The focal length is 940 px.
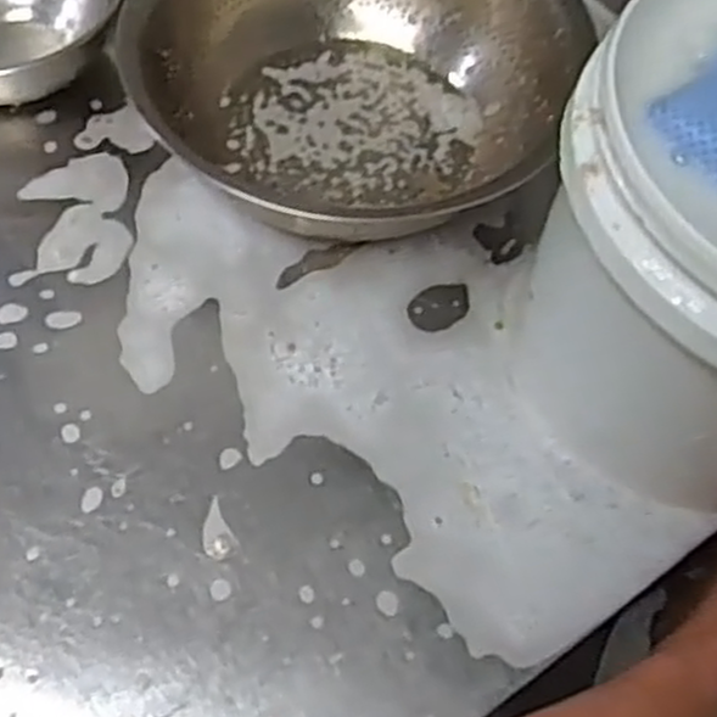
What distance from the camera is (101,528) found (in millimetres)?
483

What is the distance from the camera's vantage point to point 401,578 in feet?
1.600

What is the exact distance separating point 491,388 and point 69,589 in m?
0.251

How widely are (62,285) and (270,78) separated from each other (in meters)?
0.207

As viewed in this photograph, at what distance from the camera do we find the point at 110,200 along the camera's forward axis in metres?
0.578

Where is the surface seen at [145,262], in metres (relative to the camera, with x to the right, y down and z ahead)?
(-0.130, -0.058, 0.558)

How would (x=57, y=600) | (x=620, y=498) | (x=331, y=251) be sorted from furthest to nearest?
(x=331, y=251)
(x=620, y=498)
(x=57, y=600)

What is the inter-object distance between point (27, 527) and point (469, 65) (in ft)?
1.310

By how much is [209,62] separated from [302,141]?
3.11 inches

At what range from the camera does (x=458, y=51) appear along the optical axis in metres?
0.627

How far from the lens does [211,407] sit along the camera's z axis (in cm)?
52.3

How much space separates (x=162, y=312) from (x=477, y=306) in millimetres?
187

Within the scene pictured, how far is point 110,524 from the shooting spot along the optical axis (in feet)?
1.591

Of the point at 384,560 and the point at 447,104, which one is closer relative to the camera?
the point at 384,560

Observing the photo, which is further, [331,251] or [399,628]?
[331,251]

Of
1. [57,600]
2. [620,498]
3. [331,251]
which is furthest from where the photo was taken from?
[331,251]

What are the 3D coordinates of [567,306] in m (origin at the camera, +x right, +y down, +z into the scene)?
(0.106, -0.028, 0.495)

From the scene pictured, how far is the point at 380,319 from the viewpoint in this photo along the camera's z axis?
556 mm

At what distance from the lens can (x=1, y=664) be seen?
0.447 m

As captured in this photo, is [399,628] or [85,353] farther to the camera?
[85,353]

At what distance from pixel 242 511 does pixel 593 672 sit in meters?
0.383

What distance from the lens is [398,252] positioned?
1.903 ft

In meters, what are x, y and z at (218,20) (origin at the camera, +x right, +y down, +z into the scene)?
(-0.092, -0.221, 0.596)
